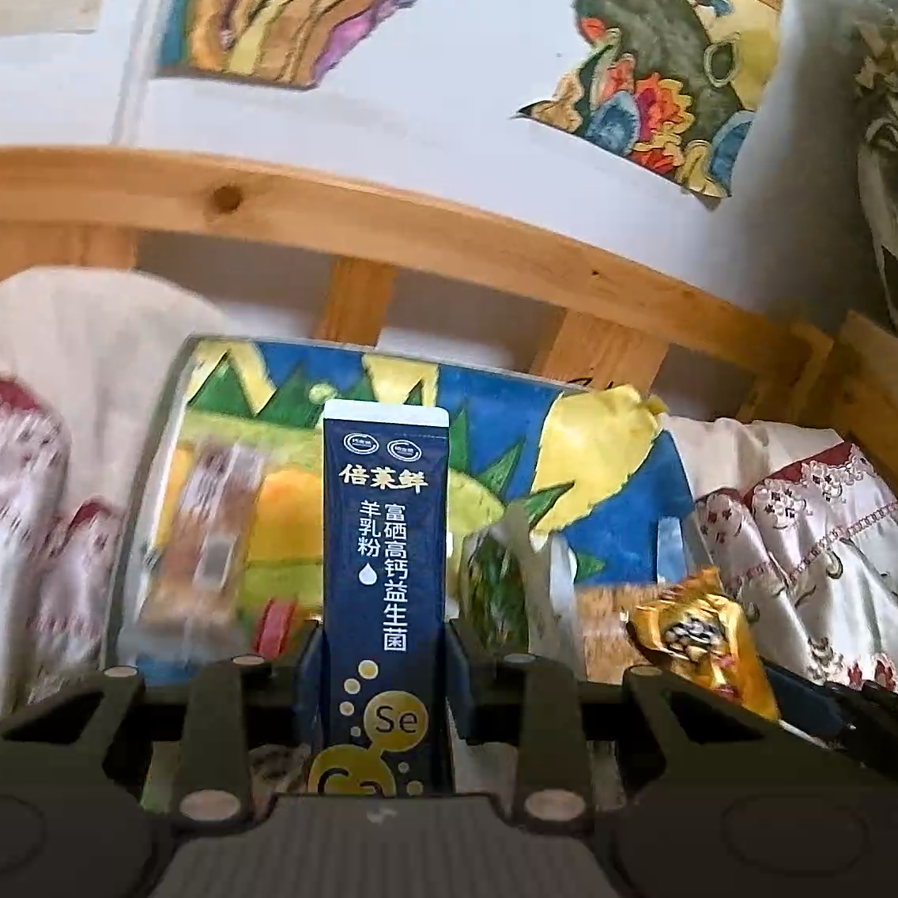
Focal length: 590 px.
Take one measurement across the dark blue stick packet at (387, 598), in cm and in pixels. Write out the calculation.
Actual size ≈ 3.2 cm
Edges: (323, 596), (443, 600)
Size in pixels = √((443 − 323)² + (600 − 596)²) = 120 px
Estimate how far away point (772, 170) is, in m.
0.442
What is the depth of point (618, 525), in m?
0.395
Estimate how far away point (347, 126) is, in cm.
38.9
